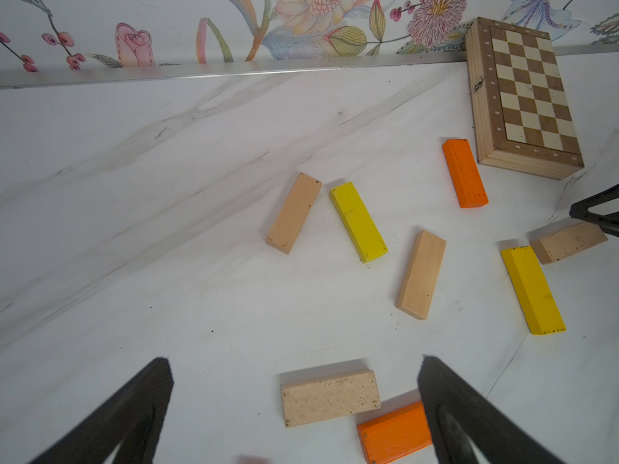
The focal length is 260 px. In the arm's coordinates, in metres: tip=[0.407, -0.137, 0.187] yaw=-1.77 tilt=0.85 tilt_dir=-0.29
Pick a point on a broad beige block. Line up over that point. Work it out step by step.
Broad beige block: at (340, 395)
Spot straight below the gripper: (280, 350)
Gap right in the picture ~ 0.054 m
Gap up in the picture ~ -0.035 m
Picture right, in the arm's axes = (cos(yaw), sin(yaw)) = (cos(-1.77), sin(-1.77)) = (-0.198, -0.980)
Picture up, in the arm's axes = (-sin(yaw), cos(yaw)) = (0.980, -0.198)
Move = gap right * picture right + gap up * picture up = 0.054 * (-0.198, -0.980) + (-0.035) * (0.980, -0.198) = (-0.045, -0.046) m
New position = tip + move = (0.407, -0.137) + (-0.045, -0.046) = (0.362, -0.183) m
Distance to move = sqrt((-0.045)**2 + (-0.046)**2) = 0.064 m
Already lined up (within 0.02 m)? 0.064 >= 0.02, so no
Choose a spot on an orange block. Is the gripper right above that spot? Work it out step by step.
Orange block: at (459, 155)
Spot straight below the gripper: (280, 350)
Gap right in the picture ~ 0.227 m
Gap up in the picture ~ 0.214 m
Picture right, in the arm's axes = (cos(yaw), sin(yaw)) = (cos(-1.77), sin(-1.77)) = (-0.198, -0.980)
Picture up, in the arm's axes = (-sin(yaw), cos(yaw)) = (0.980, -0.198)
Move = gap right * picture right + gap up * picture up = 0.227 * (-0.198, -0.980) + 0.214 * (0.980, -0.198) = (0.165, -0.265) m
New position = tip + move = (0.407, -0.137) + (0.165, -0.265) = (0.572, -0.402) m
Distance to move = sqrt(0.165**2 + (-0.265)**2) = 0.312 m
Lined up (within 0.02 m)? 0.312 >= 0.02, so no
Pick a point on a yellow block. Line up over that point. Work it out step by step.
Yellow block: at (520, 260)
Spot straight below the gripper: (280, 350)
Gap right in the picture ~ 0.270 m
Gap up in the picture ~ 0.085 m
Picture right, in the arm's axes = (cos(yaw), sin(yaw)) = (cos(-1.77), sin(-1.77)) = (-0.198, -0.980)
Picture up, in the arm's axes = (-sin(yaw), cos(yaw)) = (0.980, -0.198)
Move = gap right * picture right + gap up * picture up = 0.270 * (-0.198, -0.980) + 0.085 * (0.980, -0.198) = (0.030, -0.281) m
New position = tip + move = (0.407, -0.137) + (0.030, -0.281) = (0.437, -0.418) m
Distance to move = sqrt(0.030**2 + (-0.281)**2) = 0.283 m
Already lined up (within 0.02 m)? 0.283 >= 0.02, so no
